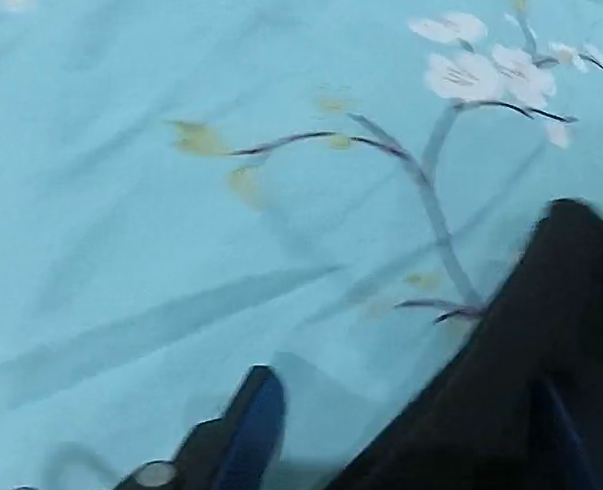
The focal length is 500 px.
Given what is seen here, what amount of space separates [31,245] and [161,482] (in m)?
0.092

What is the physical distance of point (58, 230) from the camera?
5.42 inches

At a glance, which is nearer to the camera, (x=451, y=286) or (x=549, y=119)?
(x=451, y=286)

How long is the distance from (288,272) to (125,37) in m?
0.098

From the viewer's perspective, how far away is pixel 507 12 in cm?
17.7

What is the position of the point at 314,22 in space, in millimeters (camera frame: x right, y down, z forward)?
(2, -78, 164)

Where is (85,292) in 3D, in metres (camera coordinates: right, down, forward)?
(-0.062, 0.013, 0.134)

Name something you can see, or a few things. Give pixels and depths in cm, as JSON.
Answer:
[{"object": "bedspread", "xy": [137, 67], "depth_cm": 15.3}, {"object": "pants", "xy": [503, 432], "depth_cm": 10.3}]

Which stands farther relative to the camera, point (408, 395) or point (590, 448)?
point (408, 395)

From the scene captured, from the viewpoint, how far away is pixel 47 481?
4.76 inches

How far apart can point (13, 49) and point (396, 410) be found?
17.5 centimetres

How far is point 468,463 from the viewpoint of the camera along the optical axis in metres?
0.103

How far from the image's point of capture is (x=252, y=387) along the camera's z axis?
0.107m

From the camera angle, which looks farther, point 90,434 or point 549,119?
point 549,119

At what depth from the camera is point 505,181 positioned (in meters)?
0.153

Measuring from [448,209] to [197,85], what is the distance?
8.8 centimetres

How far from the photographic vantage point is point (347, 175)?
14.9 centimetres

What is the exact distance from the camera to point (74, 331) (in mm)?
131
